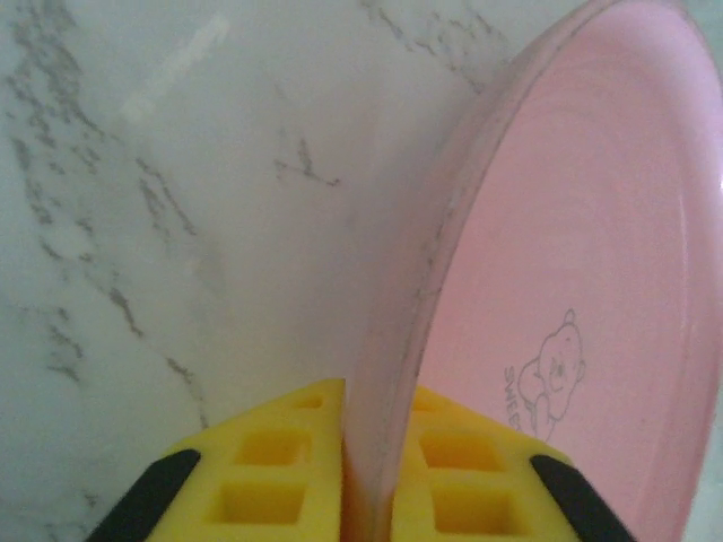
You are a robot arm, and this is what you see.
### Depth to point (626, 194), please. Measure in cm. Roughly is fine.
about 15 cm

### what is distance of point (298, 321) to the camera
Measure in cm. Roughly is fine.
about 9 cm

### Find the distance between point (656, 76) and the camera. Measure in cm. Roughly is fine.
about 13 cm

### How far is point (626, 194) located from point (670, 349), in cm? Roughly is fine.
about 8 cm

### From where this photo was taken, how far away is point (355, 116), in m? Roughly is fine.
about 0.09 m

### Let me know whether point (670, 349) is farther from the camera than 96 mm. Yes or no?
yes

